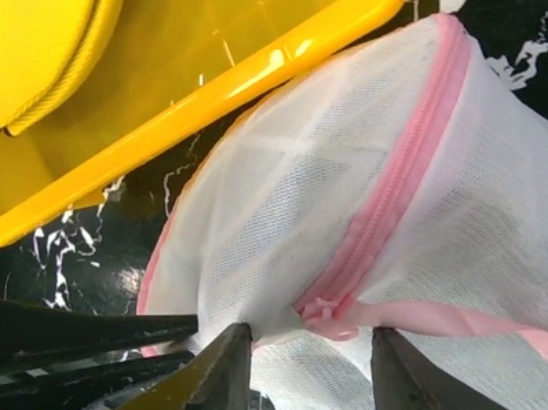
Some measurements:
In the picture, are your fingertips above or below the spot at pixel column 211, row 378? In the picture, the fingertips are above the spot at pixel column 211, row 378.
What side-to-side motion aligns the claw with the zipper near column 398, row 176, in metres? To be in line with the zipper near column 398, row 176, the fingertips should slide 0.022 m right.
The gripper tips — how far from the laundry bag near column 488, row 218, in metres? The Euclidean distance from the gripper fingertips to the laundry bag near column 488, row 218 is 0.057 m.
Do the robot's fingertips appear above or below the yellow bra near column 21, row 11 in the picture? The robot's fingertips appear below the yellow bra near column 21, row 11 in the picture.
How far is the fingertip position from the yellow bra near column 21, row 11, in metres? Measured from the fingertips, the yellow bra near column 21, row 11 is 0.216 m away.
